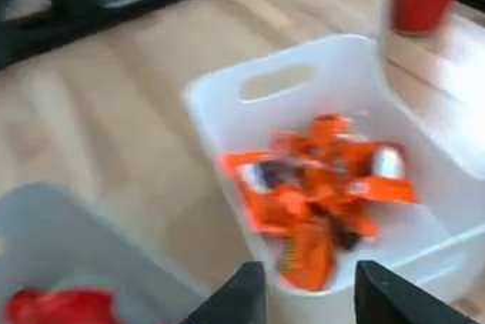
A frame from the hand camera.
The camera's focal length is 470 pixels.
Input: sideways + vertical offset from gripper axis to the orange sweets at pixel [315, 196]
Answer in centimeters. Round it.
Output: right by 2; down by 5
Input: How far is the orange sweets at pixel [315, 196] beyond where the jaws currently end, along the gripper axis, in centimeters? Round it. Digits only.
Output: 20
